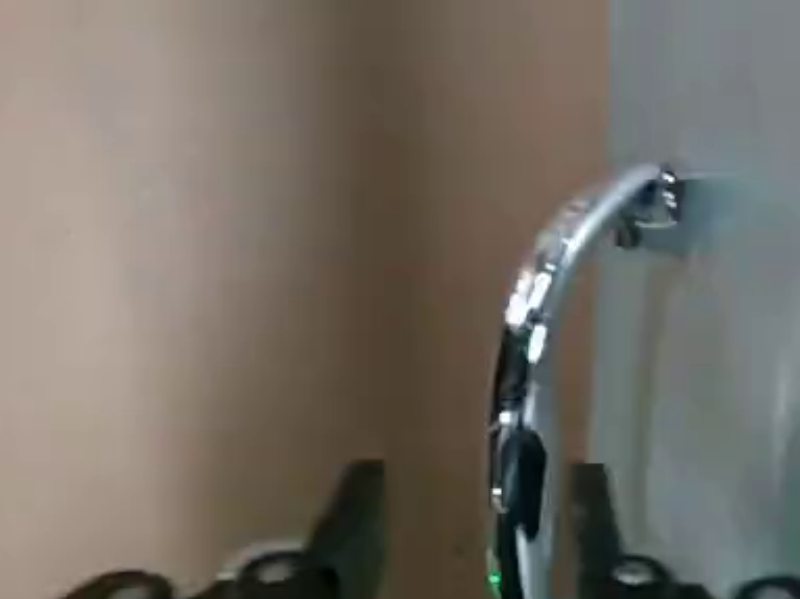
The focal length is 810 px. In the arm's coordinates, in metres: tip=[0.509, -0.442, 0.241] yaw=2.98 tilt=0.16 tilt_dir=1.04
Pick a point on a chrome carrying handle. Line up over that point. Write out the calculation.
Chrome carrying handle: pixel (636, 207)
Spot straight below the gripper: (496, 423)
Gap right in the picture ≈ 0.034 m
Gap up in the picture ≈ 0.037 m
Picture right, in the arm's axes = (cos(yaw), sin(yaw)) = (cos(2.98), sin(2.98)) = (-0.987, 0.161)
Picture up, in the arm's axes = (-sin(yaw), cos(yaw)) = (-0.161, -0.987)
Move = gap right × picture right + gap up × picture up = 0.034 × (-0.987, 0.161) + 0.037 × (-0.161, -0.987) = (-0.040, -0.031) m
New position = tip + move = (0.509, -0.442) + (-0.040, -0.031) = (0.469, -0.473) m
Distance to move = √((-0.040)² + (-0.031)²) = 0.051 m
Lined up to begin with (within 0.02 m)? 0.051 ≥ 0.02, so no
